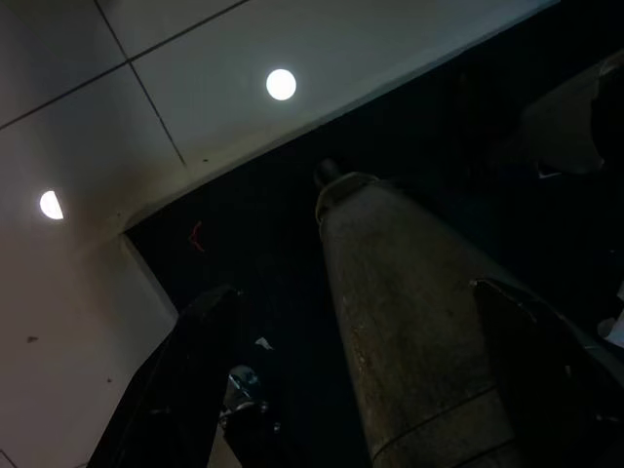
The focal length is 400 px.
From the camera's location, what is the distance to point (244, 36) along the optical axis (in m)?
0.620

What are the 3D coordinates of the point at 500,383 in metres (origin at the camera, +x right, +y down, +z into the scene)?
(0.045, 0.037, 0.097)

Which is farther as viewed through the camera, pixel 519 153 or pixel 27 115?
pixel 27 115

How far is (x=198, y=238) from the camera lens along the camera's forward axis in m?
0.685

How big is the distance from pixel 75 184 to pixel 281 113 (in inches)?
14.66

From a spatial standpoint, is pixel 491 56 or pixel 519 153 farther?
pixel 491 56

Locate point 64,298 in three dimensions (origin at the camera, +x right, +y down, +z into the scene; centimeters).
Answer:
(-45.7, 12.1, 72.1)

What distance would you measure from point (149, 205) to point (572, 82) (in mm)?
611

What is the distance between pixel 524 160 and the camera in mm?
490

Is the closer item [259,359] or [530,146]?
[530,146]

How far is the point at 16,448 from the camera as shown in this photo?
0.791 meters

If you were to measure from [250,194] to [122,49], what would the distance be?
30.0 centimetres

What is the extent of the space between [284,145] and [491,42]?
0.366 meters

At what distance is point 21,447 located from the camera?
791 mm

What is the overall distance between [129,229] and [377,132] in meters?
0.454

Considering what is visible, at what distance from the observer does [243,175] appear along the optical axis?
662mm

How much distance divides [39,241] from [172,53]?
40.1 cm

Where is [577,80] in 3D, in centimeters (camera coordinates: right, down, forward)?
(24.5, -14.2, 36.9)

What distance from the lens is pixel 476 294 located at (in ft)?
0.367

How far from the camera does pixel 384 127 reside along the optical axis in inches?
25.50

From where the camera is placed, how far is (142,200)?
66.9cm
